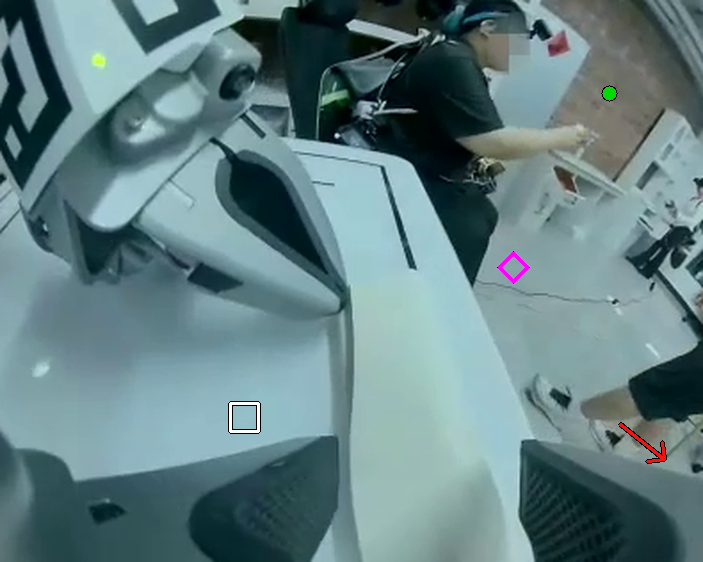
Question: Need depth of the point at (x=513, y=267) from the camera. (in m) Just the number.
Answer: 1.65

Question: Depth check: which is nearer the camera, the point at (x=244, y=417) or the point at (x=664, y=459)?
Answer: point at (x=244, y=417)

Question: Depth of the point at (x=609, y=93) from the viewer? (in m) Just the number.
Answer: 1.57

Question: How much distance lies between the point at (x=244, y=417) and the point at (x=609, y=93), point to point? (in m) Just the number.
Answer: 3.45

